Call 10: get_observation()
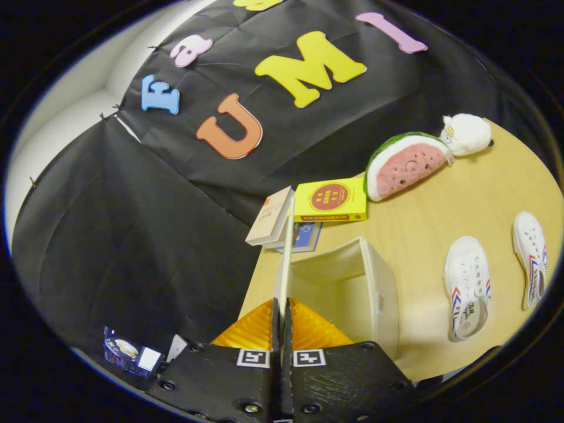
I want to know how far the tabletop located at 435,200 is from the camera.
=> 0.381 meters
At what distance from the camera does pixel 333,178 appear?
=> 0.836 meters
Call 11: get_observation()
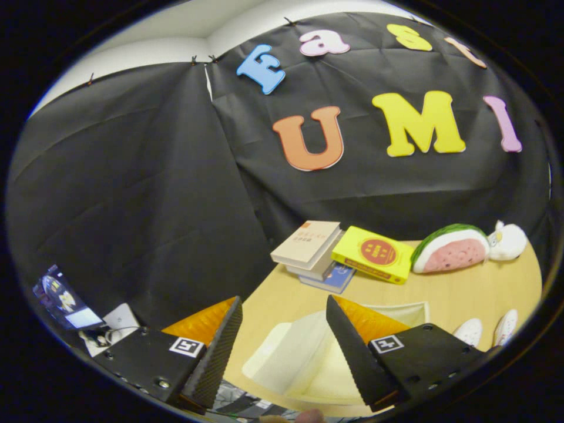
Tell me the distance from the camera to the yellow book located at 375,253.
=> 0.531 meters
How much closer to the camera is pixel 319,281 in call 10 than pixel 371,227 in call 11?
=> 0.414 meters
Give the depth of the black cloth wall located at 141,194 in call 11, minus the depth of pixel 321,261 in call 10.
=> 0.331 meters
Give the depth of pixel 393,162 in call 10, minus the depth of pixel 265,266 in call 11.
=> -0.648 meters
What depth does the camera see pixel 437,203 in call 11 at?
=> 0.595 meters
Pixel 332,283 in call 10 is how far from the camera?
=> 0.398 meters
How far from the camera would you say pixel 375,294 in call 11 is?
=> 0.460 meters
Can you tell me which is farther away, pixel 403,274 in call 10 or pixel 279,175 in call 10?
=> Pixel 279,175 in call 10
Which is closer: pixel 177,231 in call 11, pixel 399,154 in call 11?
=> Pixel 399,154 in call 11
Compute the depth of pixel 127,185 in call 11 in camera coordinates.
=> 0.618 meters
